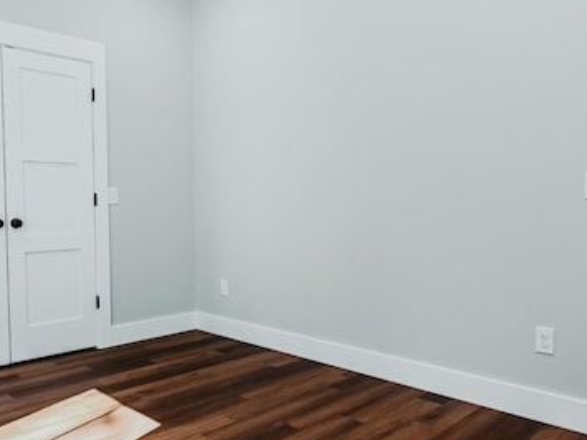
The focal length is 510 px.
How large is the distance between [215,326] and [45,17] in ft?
8.44

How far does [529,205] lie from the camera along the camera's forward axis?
251 cm

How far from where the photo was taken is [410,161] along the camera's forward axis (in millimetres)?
2908

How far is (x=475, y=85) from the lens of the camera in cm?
266

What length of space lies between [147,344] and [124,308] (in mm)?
329

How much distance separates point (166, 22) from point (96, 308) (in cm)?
229

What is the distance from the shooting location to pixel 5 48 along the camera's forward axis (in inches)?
123

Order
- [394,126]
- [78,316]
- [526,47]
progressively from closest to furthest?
[526,47], [394,126], [78,316]

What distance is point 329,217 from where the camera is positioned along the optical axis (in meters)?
3.31

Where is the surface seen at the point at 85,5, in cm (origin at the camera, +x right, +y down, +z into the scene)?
(-148, -151, 353)

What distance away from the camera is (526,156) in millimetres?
2519

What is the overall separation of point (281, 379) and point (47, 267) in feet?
5.79

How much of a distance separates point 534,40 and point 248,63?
198 cm

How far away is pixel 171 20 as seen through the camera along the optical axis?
4058 mm

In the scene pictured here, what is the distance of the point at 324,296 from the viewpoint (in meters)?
3.36

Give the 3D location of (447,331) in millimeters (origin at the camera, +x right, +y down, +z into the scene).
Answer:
(814, 600, 2788)

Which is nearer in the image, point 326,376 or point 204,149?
point 326,376

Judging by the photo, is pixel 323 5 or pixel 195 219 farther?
pixel 195 219

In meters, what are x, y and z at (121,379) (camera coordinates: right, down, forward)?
(-1.04, 0.96, 2.96)

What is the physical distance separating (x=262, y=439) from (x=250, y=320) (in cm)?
165

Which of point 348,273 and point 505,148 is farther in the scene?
point 348,273

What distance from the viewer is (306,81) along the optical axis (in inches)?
134

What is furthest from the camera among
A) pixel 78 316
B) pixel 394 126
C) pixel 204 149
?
pixel 204 149
